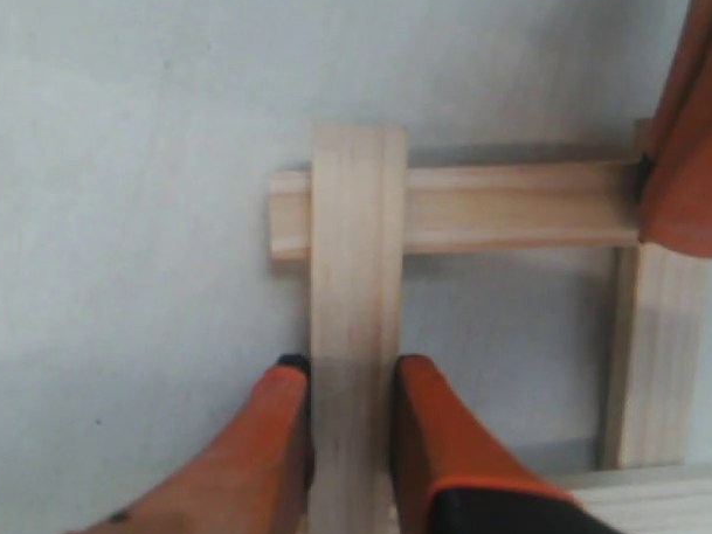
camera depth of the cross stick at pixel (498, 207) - 11.8 cm.
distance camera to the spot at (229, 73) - 11.8 cm.
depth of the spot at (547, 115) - 13.5 cm.
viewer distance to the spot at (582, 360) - 14.7 cm.
